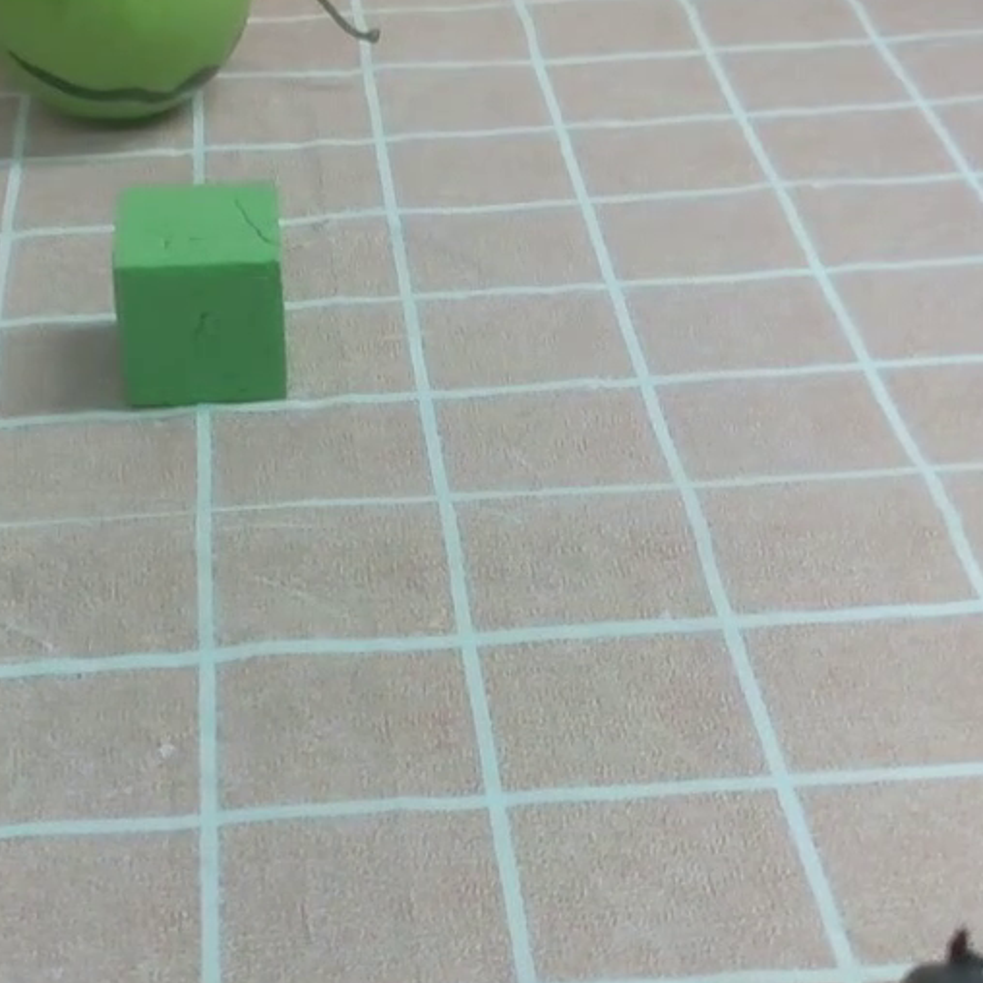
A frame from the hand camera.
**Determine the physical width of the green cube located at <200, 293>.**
The green cube located at <200, 293> has a width of 36 millimetres.

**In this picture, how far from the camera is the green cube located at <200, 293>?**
In camera coordinates, the green cube located at <200, 293> has a depth of 369 millimetres.

